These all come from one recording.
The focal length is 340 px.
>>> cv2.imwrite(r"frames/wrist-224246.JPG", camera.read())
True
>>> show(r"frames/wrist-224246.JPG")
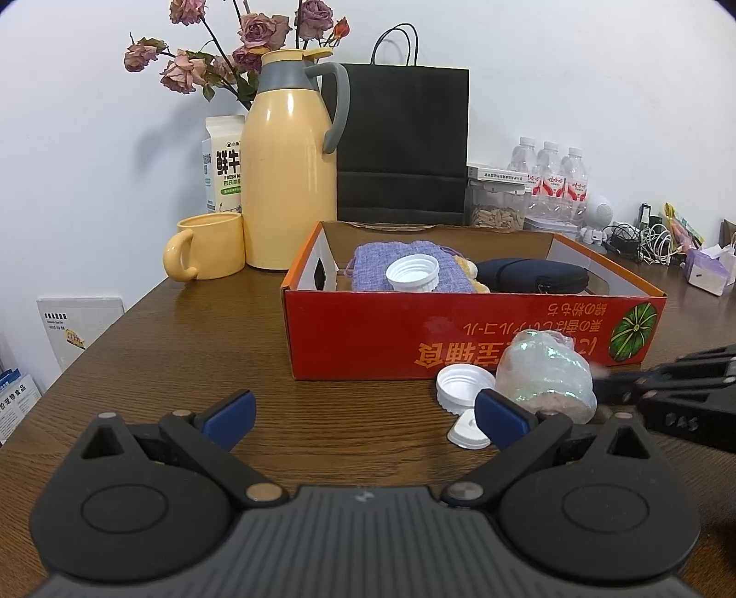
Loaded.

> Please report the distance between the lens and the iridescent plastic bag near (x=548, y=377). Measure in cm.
roughly 16.4 cm
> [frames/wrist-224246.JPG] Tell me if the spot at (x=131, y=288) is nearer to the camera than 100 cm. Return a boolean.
true
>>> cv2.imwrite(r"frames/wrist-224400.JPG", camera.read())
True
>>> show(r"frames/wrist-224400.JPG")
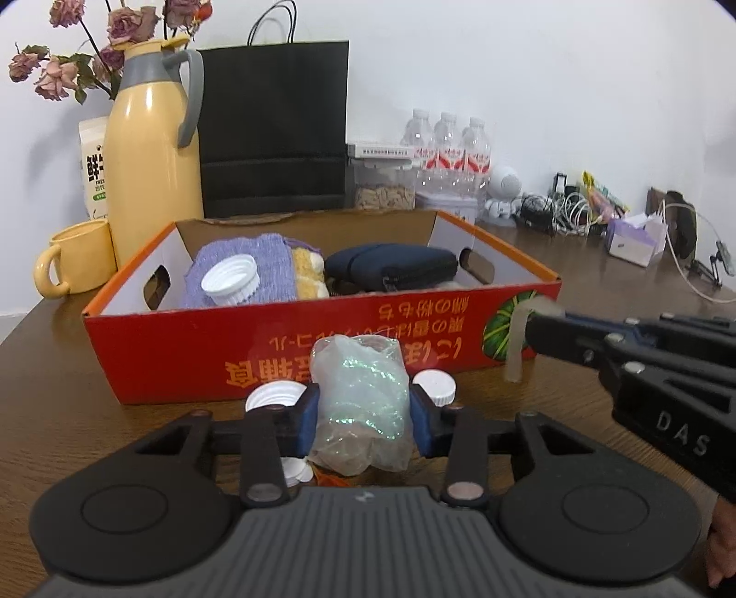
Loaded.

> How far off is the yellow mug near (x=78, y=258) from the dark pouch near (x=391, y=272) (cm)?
roughly 38.5 cm
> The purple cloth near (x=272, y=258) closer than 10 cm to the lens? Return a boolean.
false
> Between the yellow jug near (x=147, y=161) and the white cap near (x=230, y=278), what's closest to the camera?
the white cap
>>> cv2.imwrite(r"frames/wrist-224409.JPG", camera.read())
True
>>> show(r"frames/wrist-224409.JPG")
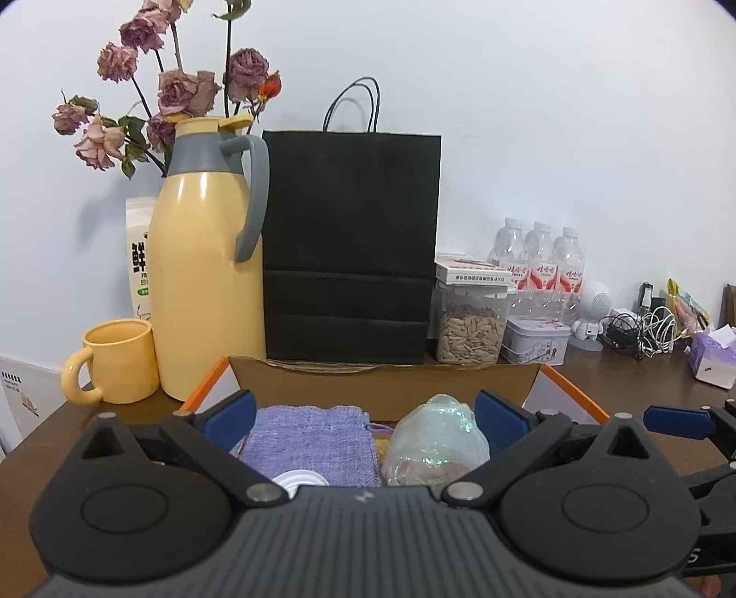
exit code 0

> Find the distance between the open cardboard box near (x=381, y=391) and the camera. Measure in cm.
roughly 32.3 cm
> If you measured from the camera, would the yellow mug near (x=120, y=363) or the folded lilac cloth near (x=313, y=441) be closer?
the folded lilac cloth
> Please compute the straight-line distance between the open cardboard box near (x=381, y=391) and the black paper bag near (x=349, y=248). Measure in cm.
roughly 21.3 cm
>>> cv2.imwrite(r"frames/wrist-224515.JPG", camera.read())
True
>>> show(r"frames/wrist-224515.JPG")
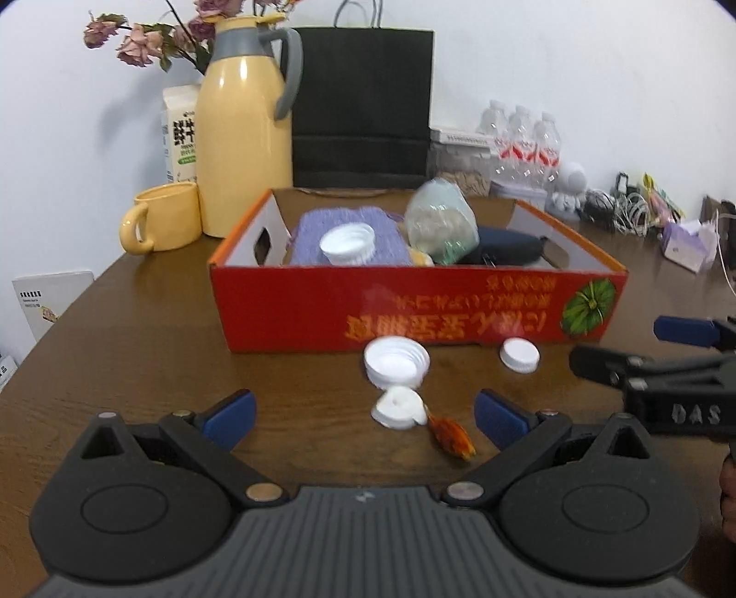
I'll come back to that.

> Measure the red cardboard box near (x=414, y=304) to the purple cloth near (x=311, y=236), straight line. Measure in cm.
roughly 12.8 cm
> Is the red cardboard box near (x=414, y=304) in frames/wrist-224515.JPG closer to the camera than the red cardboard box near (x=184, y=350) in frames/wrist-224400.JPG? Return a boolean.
false
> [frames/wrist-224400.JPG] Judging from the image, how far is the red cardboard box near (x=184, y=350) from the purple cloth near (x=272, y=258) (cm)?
roughly 10.6 cm
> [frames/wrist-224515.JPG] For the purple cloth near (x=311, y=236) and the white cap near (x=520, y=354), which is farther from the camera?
the purple cloth
